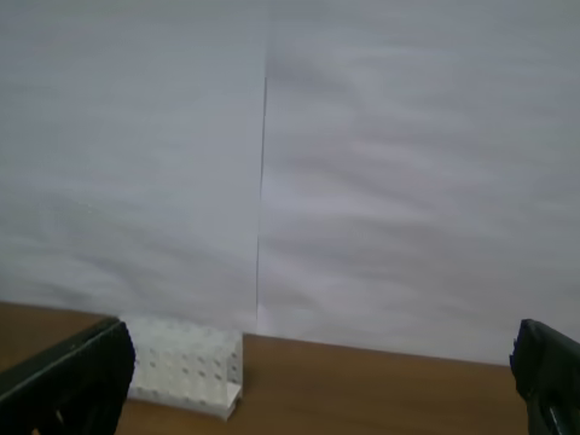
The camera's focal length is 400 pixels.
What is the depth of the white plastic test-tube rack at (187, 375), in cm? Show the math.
Real span: about 10.6 cm
Edge pixels: (171, 405), (188, 323)
Apparent span = sqrt((188 - 171)^2 + (405 - 323)^2) = 84 px
Distance from the camera = focal length * real span / apparent span = 400 * 10.6 / 84 = 50.5 cm
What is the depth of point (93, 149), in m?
0.664
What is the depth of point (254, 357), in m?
0.628
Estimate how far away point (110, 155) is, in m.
0.662
